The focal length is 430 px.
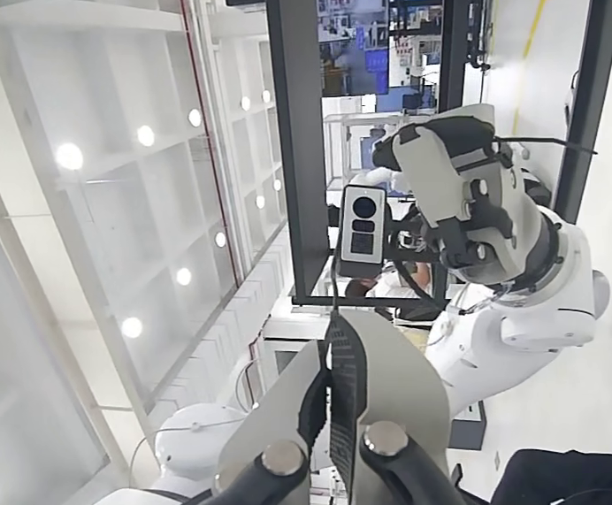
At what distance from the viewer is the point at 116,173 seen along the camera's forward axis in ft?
11.780

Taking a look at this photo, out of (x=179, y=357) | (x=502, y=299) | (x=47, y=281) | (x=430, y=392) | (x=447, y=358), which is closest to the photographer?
(x=430, y=392)

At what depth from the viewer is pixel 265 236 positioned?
552.3cm

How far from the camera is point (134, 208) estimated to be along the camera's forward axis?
3.749 meters

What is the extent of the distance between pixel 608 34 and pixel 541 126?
1597 millimetres

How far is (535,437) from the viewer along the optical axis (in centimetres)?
204.7

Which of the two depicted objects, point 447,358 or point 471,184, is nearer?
point 471,184

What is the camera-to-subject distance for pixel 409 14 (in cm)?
364.4

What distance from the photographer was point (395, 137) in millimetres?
204

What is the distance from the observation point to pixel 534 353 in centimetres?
35.9

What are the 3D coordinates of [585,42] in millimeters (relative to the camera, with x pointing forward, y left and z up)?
(970, -641, 487)

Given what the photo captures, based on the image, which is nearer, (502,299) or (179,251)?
(502,299)

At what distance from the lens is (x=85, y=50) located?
341.0 cm

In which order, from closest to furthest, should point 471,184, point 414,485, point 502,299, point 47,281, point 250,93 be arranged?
point 414,485 → point 471,184 → point 502,299 → point 47,281 → point 250,93

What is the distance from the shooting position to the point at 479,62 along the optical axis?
12.136 feet

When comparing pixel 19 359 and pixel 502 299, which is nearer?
pixel 502 299

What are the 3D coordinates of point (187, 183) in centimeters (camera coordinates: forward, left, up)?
(445.2, 119.0, 64.3)

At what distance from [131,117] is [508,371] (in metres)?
3.990

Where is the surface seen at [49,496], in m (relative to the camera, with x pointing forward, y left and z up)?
(2.984, 1.885, -1.774)

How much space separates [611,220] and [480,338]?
0.213 metres

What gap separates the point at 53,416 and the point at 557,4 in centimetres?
408.6

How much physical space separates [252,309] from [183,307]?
790 mm

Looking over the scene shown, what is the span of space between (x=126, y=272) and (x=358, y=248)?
362.1 cm
